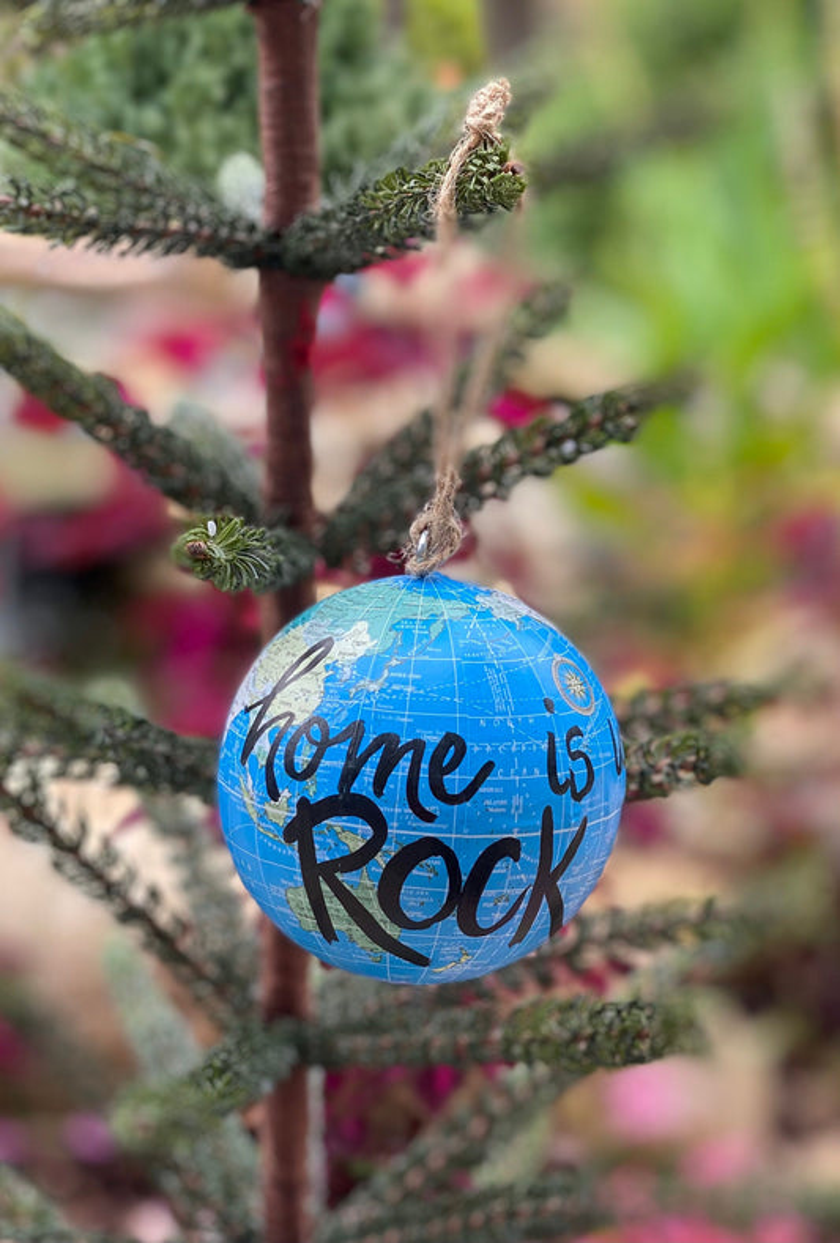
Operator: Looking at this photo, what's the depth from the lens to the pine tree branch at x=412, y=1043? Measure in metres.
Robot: About 0.419 metres.
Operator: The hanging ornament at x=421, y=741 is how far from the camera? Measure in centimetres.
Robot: About 35.1 centimetres.
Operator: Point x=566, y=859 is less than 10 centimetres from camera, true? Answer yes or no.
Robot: No.
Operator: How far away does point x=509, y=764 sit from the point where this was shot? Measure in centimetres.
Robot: About 35.4 centimetres.
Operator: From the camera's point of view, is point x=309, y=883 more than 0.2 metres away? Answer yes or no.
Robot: Yes.
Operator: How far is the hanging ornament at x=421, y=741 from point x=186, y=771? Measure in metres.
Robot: About 0.076 metres.
